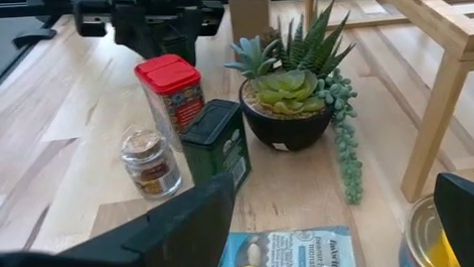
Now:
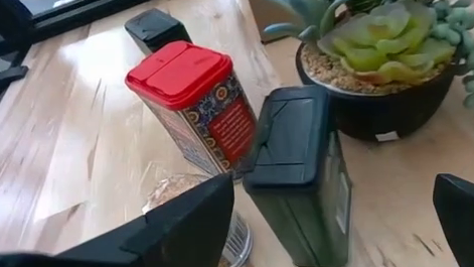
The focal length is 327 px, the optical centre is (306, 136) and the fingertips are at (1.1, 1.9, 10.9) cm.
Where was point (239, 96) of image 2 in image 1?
[199, 98]
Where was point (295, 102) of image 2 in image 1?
[221, 108]
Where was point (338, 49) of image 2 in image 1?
[259, 87]
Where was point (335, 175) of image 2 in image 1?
[234, 153]
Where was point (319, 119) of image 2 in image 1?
[229, 119]
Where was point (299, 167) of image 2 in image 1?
[208, 136]
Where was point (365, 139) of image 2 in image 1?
[269, 145]
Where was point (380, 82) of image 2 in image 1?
[275, 111]
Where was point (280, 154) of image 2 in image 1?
[202, 129]
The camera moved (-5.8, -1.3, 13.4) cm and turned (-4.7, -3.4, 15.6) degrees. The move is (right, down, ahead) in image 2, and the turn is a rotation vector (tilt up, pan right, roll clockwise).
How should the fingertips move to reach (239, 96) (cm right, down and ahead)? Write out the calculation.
In image 1: (199, 98)
Lens distortion: small
Without the rotation = (199, 98) rotated by (4.7, 3.4, -15.6) degrees = (209, 99)
Parallax in x = 209 − 239 = -30 px
Pixels from centre = 209 − 306 = -97 px
Depth = (focal length × move right − pixels from centre × move ahead) ÷ parallax = (327 × (-5.8) − (-97) × 13.4) ÷ (-30) = (-1896.6 − (-1299.8)) ÷ (-30) = -596.8 ÷ (-30) = 19.9 cm
Right of the camera = (x − centre x) × depth ÷ focal length = (239 − 306) × 19.9 ÷ 327 = -4.1 cm
Down from the camera = (y − centre y) × depth ÷ focal length = (96 − 136) × 19.9 ÷ 327 = -2.4 cm
Offset = (right, down, depth) − fingertips = (-4.1, -2.4, 19.9) − (1.1, 1.9, 10.9) = (-5.2, -4.3, 9.0) cm
Between the fingers? no
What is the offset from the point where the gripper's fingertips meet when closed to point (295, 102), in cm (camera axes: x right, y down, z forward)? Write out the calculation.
In image 1: (221, 108)
Lens distortion: small
Without the rotation = (221, 108) rotated by (4.7, 3.4, -15.6) degrees = (233, 103)
Parallax in x = 233 − 295 = -62 px
Pixels from centre = 233 − 306 = -73 px
Depth = (focal length × move right − pixels from centre × move ahead) ÷ parallax = (327 × (-5.8) − (-73) × 13.4) ÷ (-62) = (-1896.6 − (-978.2)) ÷ (-62) = -918.4 ÷ (-62) = 14.8 cm
Right of the camera = (x − centre x) × depth ÷ focal length = (295 − 306) × 14.8 ÷ 327 = -0.5 cm
Down from the camera = (y − centre y) × depth ÷ focal length = (102 − 136) × 14.8 ÷ 327 = -1.5 cm
Offset = (right, down, depth) − fingertips = (-0.5, -1.5, 14.8) − (1.1, 1.9, 10.9) = (-1.6, -3.4, 3.9) cm
Between the fingers? no
